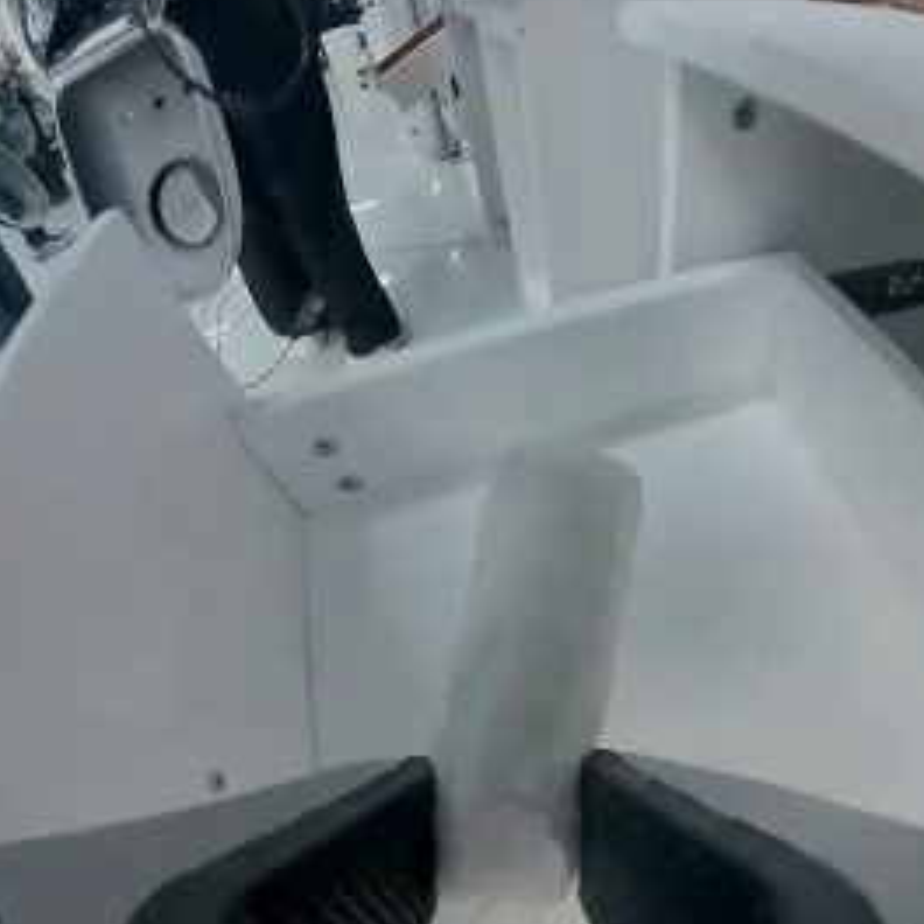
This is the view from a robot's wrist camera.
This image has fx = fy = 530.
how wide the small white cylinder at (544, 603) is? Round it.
Approx. 3 centimeters.

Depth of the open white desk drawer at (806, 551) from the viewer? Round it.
Approx. 23 centimeters.

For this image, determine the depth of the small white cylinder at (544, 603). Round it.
Approx. 10 centimeters.

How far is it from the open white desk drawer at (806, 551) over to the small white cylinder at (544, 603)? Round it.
Approx. 19 centimeters.

